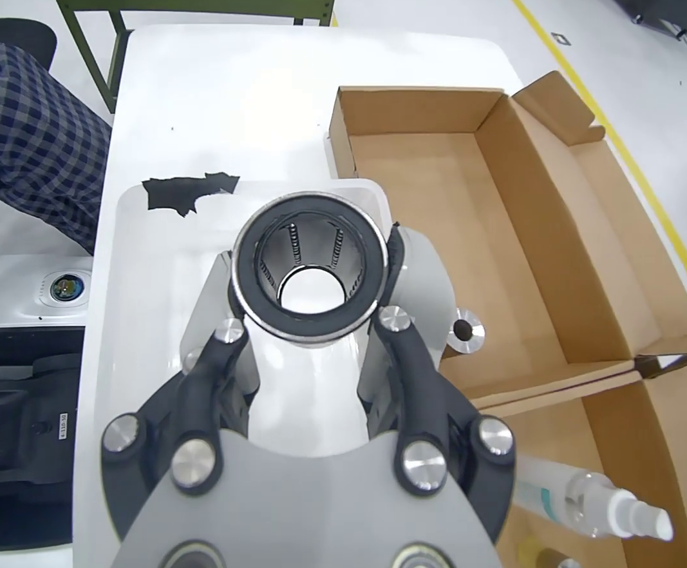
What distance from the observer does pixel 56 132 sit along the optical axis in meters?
0.335

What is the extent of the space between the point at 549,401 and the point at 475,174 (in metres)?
0.268

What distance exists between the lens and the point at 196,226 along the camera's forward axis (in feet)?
0.838

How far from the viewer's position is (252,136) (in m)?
0.347

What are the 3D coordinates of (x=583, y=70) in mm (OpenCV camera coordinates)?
(1376, -1204, 1614)

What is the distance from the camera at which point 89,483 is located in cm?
22.4

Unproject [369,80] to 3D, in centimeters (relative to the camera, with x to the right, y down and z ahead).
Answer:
(3.6, -28.9, 40.9)

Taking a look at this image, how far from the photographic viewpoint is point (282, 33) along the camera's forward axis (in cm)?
40.9

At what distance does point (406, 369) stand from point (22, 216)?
4.027ft

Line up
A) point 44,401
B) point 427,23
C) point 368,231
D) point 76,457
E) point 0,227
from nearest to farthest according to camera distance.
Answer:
point 368,231
point 76,457
point 44,401
point 0,227
point 427,23

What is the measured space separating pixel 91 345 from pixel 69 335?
325mm

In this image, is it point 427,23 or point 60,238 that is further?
point 427,23

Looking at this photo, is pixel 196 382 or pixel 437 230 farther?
pixel 437 230

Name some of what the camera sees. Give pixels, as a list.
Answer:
- bearing sleeve [333,251]

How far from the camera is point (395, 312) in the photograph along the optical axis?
3.67 inches

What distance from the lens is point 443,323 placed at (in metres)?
0.101

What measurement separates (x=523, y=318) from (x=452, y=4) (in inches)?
83.57

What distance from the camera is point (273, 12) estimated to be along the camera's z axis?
687mm
